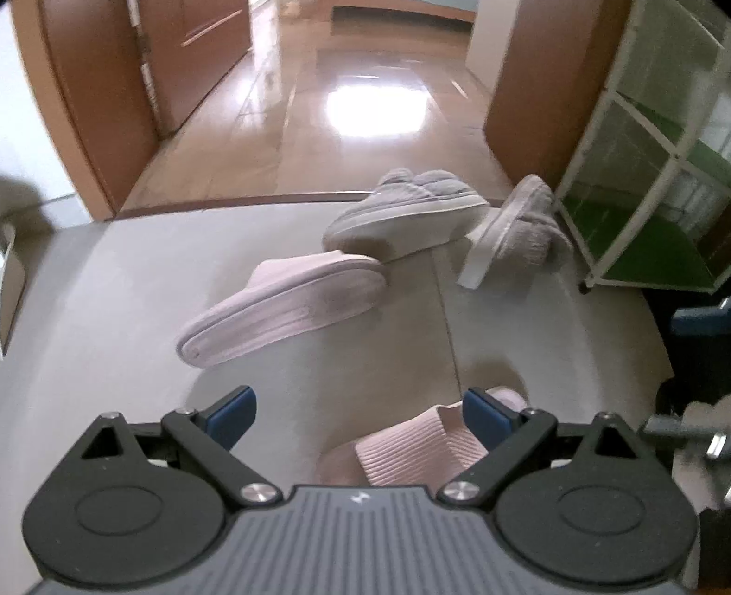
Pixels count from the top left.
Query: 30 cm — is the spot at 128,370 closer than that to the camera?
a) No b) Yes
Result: a) No
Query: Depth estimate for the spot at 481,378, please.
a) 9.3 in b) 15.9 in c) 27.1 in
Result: b) 15.9 in
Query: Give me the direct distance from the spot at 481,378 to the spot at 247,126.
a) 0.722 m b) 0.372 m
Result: a) 0.722 m
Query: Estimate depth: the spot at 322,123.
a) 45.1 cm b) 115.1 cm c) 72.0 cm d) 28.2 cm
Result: c) 72.0 cm
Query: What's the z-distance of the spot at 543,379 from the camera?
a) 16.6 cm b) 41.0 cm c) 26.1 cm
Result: b) 41.0 cm
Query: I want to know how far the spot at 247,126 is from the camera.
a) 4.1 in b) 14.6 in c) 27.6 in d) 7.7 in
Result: c) 27.6 in
